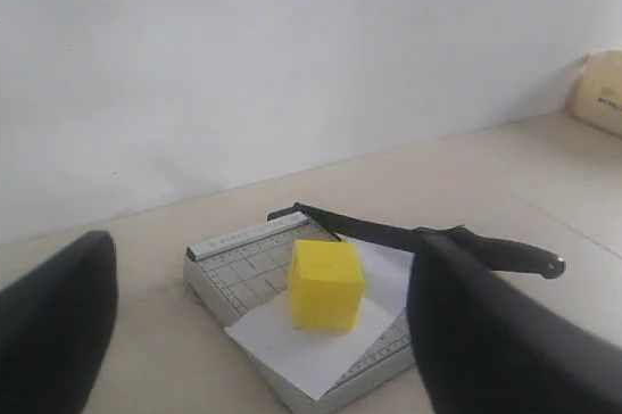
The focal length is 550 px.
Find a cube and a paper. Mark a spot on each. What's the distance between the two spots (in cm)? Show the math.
Cube: pixel (325, 283), depth ≈ 51.4 cm
Paper: pixel (311, 358), depth ≈ 50.4 cm
Difference across the image ≈ 6.7 cm
Depth difference = 51.4 - 50.4 = 1.0 cm
Total distance = sqrt(difference across the image^2 + depth difference^2) = sqrt(6.7^2 + 1.0^2) = 6.8 cm
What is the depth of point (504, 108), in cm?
115.5
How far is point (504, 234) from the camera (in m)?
0.795
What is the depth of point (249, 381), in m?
0.519
